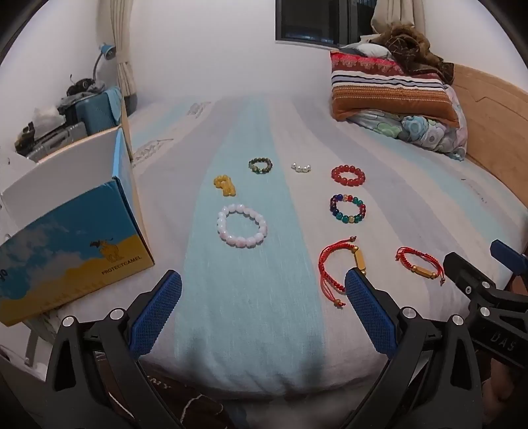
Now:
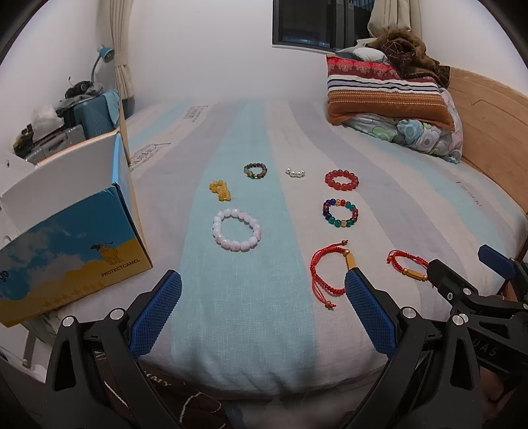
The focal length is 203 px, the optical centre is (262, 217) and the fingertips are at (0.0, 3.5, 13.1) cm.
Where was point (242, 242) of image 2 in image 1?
[248, 238]
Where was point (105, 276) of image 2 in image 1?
[106, 274]
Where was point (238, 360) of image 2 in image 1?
[244, 362]
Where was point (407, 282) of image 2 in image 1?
[415, 280]
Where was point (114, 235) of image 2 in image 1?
[114, 232]
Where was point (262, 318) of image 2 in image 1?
[270, 319]
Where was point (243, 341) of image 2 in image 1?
[249, 342]
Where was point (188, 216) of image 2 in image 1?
[192, 212]
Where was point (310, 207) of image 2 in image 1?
[317, 202]
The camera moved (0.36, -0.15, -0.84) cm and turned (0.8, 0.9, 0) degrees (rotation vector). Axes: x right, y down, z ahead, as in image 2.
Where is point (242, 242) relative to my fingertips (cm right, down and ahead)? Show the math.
In image 1: (248, 238)
Lens distortion: small
Without the rotation = (248, 238) rotated by (-0.8, -0.9, 0) degrees = (245, 241)
Disparity in x = 245 - 242 = 3 px, too small to triangulate
Depth: about 25.0 cm
Right of the camera = (x - centre x) * depth / focal length = (242 - 262) * 25.0 / 203 = -2.5 cm
Down from the camera = (y - centre y) * depth / focal length = (242 - 217) * 25.0 / 203 = 3.1 cm
Offset = (right, down, depth) - fingertips = (-2.5, 3.1, 25.0) - (0.0, 3.5, 13.1) = (-2.5, -0.4, 11.9) cm
Between the fingers? no
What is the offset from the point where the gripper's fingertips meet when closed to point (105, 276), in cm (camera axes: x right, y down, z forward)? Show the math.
In image 1: (106, 274)
Lens distortion: too large to triangulate
Depth: about 17.5 cm
Right of the camera: about -18.1 cm
Down from the camera: about 6.8 cm
Offset = (right, down, depth) - fingertips = (-18.1, 6.8, 17.5) - (0.0, 3.5, 13.1) = (-18.1, 3.3, 4.4) cm
Between the fingers? no
